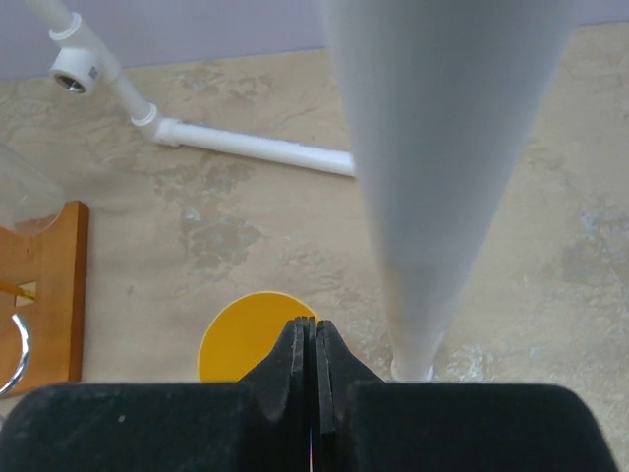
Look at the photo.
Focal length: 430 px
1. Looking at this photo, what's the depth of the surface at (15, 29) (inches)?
22.6 in
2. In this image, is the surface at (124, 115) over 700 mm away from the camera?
no
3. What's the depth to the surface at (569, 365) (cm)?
36.4 cm
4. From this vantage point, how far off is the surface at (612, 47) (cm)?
47.9 cm
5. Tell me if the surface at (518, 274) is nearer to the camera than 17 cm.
no
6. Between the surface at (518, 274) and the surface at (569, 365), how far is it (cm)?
8.9 cm
